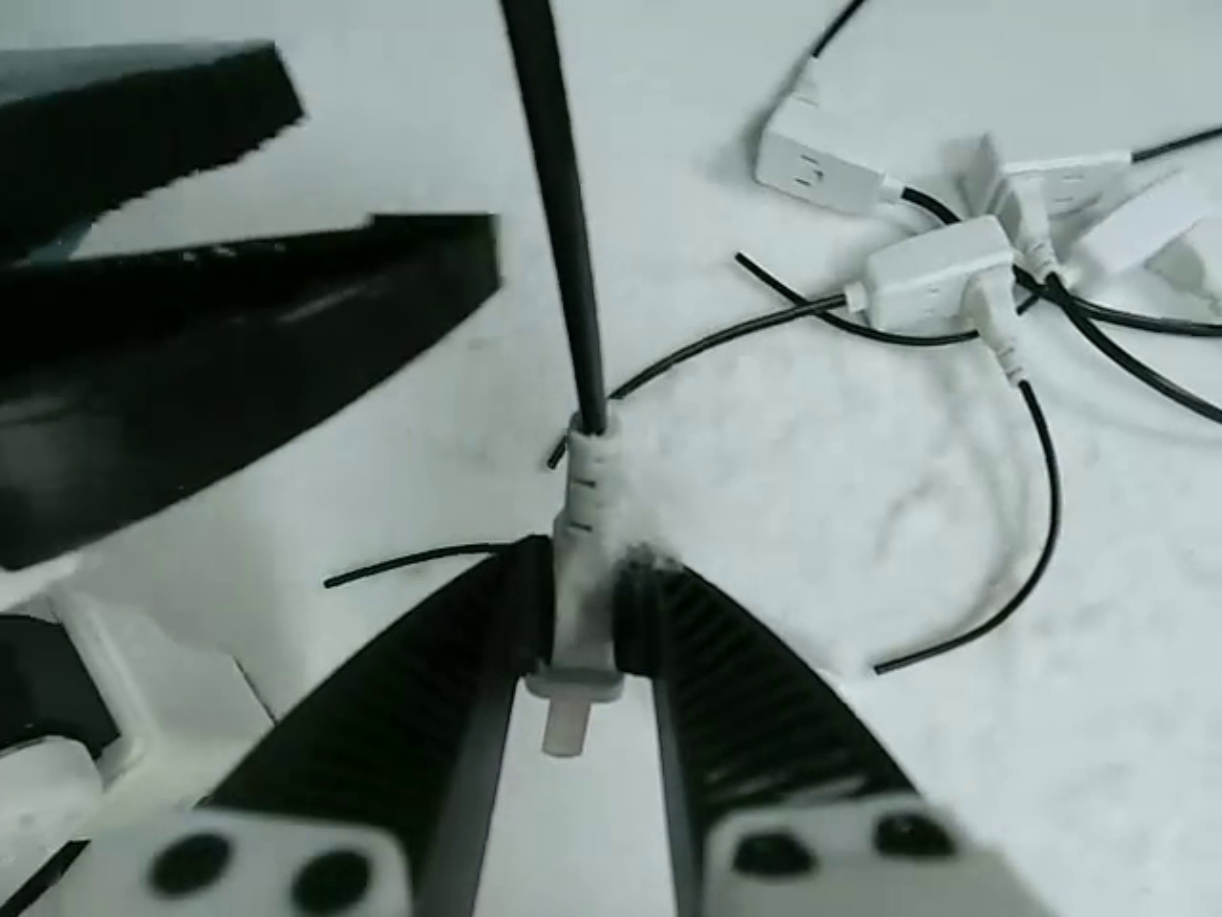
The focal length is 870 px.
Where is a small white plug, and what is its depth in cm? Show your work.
Position in the image: (1173, 205)
Edges: (1116, 209), (1150, 257)
Span in the image = √((1150 − 1116)² + (257 − 209)²) = 59 px
Physical span ≈ 2.0 cm
Depth = focal length × physical span / span in the image = 870 × 2.0 / 59 = 29.5 cm
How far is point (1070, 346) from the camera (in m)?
0.311
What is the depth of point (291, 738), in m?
0.091
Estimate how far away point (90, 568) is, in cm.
30.8
